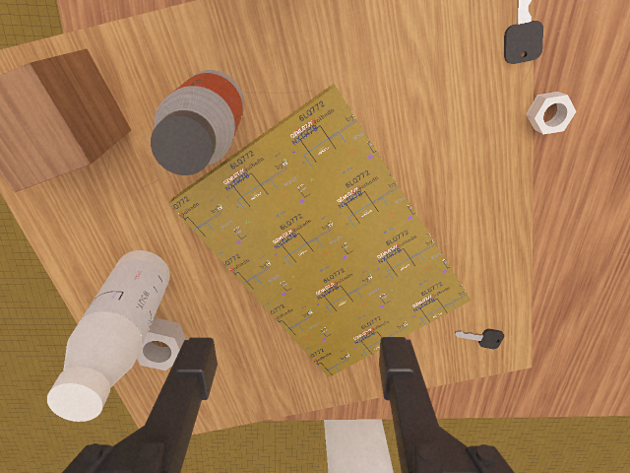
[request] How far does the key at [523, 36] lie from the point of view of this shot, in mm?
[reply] Looks like 308 mm.
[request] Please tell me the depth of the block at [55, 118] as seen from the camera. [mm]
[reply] It's 247 mm away.
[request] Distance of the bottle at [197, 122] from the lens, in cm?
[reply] The depth is 22.0 cm.
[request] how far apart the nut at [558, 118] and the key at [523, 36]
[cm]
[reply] I get 6.6 cm.
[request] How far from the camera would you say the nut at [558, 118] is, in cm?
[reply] The depth is 33.2 cm.
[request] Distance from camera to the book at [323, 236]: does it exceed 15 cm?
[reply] Yes
